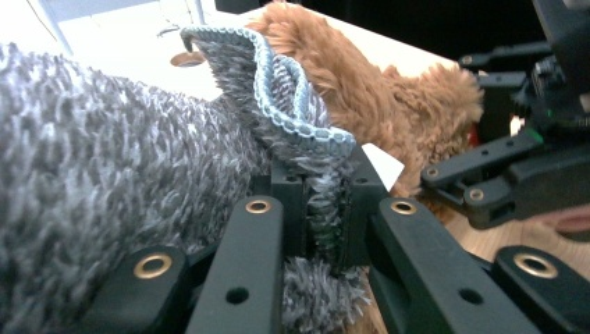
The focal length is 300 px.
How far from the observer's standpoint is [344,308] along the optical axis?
0.097 meters

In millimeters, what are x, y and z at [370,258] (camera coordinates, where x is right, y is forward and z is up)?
(21, 84, -25)

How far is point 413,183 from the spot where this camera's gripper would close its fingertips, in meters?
0.088

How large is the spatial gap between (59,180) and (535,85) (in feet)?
0.611

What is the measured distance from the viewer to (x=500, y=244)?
206 mm

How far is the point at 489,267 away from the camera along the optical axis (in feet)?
0.214

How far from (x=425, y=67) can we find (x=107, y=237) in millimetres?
408

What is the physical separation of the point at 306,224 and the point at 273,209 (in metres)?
0.019

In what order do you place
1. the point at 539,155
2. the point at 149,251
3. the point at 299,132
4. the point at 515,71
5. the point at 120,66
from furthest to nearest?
the point at 120,66, the point at 515,71, the point at 539,155, the point at 299,132, the point at 149,251

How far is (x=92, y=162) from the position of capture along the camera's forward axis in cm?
6.6

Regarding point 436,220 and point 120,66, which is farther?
point 120,66

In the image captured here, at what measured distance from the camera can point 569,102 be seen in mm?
125

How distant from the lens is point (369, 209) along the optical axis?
0.086m

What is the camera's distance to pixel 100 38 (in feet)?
5.308

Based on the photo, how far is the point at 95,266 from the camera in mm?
65

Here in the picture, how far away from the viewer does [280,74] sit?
0.104 meters

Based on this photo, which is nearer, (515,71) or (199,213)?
(199,213)

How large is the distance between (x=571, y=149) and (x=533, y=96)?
3.4 cm

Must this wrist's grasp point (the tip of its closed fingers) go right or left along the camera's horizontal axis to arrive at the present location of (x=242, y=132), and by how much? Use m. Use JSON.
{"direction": "left", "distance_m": 0.023}

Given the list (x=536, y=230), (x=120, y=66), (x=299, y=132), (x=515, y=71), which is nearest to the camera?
(x=299, y=132)

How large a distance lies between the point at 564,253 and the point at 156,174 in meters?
0.253

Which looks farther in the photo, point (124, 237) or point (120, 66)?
point (120, 66)

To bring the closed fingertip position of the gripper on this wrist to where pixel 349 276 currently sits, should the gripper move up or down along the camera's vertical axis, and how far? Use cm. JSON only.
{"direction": "down", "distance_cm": 4.0}

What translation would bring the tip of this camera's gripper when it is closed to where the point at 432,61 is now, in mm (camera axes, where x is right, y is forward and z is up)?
(177, 291, 135)

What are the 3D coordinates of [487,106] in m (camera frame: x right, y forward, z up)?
(0.106, 0.165, 0.033)

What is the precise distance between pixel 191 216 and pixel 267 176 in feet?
0.092

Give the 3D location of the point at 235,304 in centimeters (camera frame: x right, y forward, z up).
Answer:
(-1.0, 5.3, -2.4)
